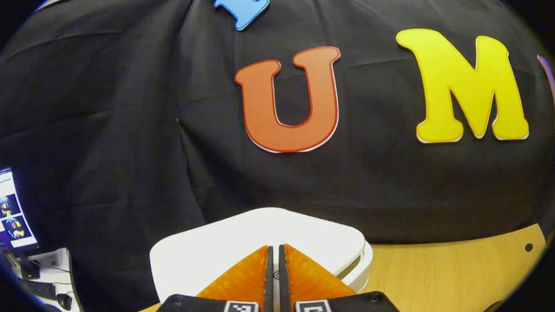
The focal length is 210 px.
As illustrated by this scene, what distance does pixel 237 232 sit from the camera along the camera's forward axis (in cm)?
19.7

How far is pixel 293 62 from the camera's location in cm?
47.4

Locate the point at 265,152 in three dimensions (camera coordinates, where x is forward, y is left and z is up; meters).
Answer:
(0.549, 0.034, 0.010)

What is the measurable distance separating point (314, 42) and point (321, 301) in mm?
558

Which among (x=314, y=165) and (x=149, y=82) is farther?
(x=149, y=82)

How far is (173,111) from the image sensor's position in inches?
24.48

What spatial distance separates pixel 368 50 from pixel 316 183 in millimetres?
396

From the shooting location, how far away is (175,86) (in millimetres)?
616

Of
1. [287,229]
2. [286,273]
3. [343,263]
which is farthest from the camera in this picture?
[287,229]

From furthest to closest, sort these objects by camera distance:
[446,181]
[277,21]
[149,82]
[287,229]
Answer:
[149,82]
[277,21]
[446,181]
[287,229]

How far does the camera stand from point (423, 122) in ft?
1.114

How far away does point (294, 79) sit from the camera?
0.481 metres

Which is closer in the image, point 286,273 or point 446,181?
point 286,273

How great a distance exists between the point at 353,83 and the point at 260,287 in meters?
0.460

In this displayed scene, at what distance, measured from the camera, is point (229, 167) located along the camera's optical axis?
0.601m

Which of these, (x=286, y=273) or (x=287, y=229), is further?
(x=287, y=229)

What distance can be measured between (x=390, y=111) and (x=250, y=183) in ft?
1.426

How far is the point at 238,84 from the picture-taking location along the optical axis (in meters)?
0.562

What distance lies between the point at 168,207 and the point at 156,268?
0.548 metres

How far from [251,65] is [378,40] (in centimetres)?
35.9

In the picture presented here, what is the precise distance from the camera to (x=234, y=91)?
0.565 meters

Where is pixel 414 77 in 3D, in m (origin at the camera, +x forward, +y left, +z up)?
(0.332, -0.293, 0.196)

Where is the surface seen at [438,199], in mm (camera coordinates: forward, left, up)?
(345, -369, -108)
